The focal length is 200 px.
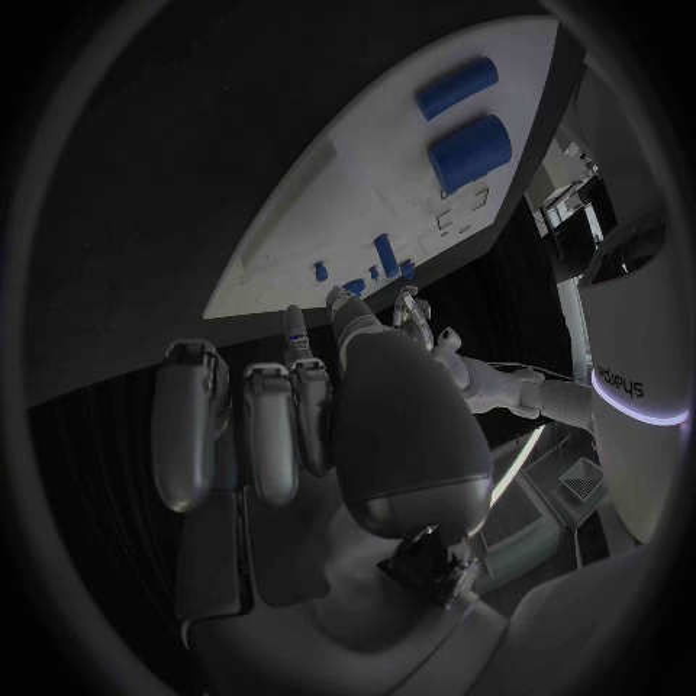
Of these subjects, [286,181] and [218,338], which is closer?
[286,181]

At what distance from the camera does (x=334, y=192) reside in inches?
4.51

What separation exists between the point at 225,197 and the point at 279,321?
293 mm

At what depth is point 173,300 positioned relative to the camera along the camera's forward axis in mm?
155

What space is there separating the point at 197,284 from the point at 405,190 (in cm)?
21.8

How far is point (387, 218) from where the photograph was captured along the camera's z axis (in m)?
0.17

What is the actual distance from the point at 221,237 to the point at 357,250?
0.455 feet

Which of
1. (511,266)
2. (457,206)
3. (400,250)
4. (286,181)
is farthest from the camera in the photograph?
(511,266)

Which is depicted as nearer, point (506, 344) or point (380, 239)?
point (380, 239)

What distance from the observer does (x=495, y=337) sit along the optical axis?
121.6 cm

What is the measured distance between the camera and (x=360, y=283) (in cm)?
35.1

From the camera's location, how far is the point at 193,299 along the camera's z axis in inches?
6.88

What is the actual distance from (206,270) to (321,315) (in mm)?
345

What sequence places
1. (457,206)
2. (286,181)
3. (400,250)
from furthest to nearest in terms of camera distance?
(400,250)
(457,206)
(286,181)

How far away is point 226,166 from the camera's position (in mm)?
83

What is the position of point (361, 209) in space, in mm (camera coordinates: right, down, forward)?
(15, -90, 143)

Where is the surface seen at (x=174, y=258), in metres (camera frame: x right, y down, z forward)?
(-0.136, -0.057, 0.116)

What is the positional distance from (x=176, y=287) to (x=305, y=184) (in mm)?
148

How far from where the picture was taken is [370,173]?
0.416 feet

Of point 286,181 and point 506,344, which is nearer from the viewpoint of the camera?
point 286,181

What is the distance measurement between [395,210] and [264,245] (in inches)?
5.43

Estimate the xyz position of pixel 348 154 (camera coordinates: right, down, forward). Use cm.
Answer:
(0.4, -10.1, 10.4)

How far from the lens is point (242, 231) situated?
0.444ft
